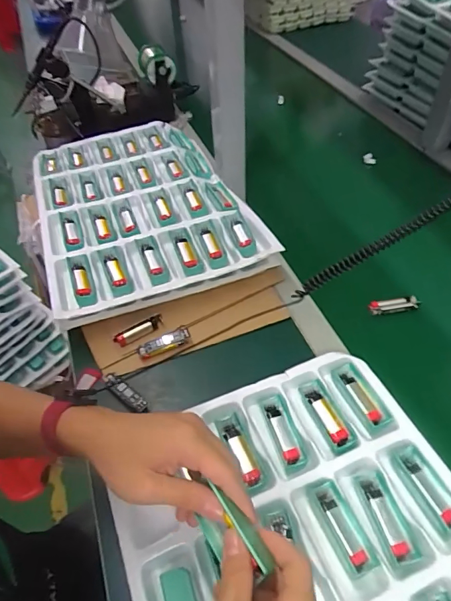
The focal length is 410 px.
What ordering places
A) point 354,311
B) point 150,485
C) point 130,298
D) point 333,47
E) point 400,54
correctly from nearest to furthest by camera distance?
point 150,485, point 130,298, point 400,54, point 354,311, point 333,47

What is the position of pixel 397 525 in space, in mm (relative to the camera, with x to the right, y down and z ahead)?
(160, 209, 384)

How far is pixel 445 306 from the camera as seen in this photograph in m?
0.958

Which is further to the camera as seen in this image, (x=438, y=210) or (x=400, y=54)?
(x=400, y=54)

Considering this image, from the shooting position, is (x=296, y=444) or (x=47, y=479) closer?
(x=296, y=444)

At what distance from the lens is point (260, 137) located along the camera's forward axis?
5.271 feet

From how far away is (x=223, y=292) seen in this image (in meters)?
0.590

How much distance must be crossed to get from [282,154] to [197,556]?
1.494 meters

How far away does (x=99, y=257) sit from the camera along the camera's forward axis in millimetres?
587

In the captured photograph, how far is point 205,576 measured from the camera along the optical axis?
36.3 centimetres

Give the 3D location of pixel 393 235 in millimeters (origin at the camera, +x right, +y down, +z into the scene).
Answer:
(108, -41, 265)

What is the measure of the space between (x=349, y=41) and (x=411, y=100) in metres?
0.491

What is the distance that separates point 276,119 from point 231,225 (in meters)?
1.051

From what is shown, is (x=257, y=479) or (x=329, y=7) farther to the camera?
(x=329, y=7)

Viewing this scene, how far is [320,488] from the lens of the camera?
0.407m

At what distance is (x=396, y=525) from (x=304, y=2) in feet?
4.710

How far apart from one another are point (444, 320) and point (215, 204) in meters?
0.644

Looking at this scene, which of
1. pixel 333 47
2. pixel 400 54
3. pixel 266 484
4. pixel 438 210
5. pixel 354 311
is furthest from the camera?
pixel 333 47

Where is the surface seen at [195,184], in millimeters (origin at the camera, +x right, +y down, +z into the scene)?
(-48, -191, 679)

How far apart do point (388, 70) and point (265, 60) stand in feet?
1.632

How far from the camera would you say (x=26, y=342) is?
2.683ft

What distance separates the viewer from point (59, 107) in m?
0.826

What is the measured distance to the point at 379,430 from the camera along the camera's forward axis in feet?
1.462
